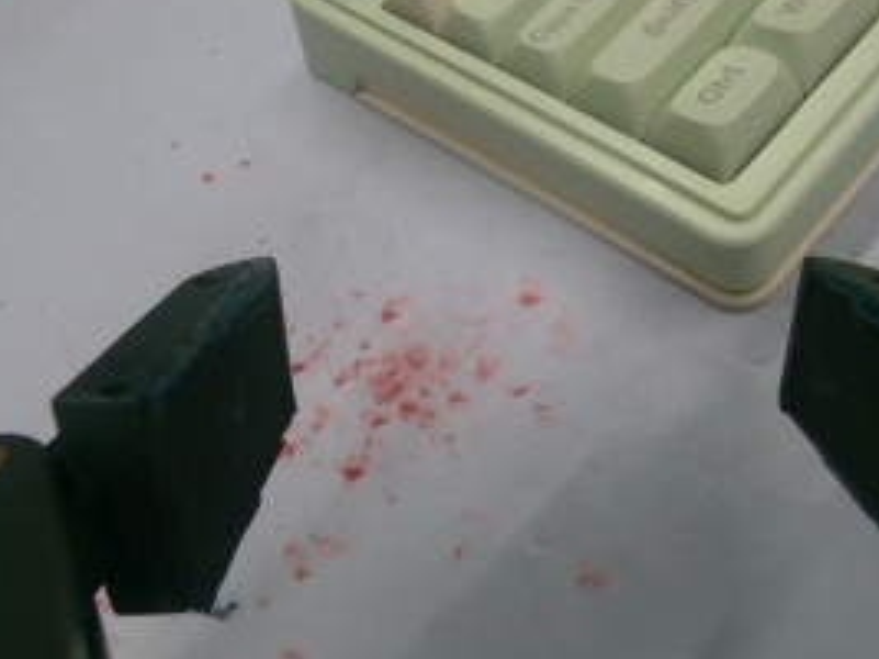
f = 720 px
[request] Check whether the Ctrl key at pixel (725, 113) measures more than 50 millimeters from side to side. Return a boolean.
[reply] False
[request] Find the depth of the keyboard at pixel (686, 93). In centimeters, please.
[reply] It's about 12.4 centimeters away.
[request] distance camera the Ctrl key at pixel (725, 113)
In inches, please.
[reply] About 4.7 inches.
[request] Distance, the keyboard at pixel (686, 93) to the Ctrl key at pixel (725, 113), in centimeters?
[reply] Estimated: 0.9 centimeters.
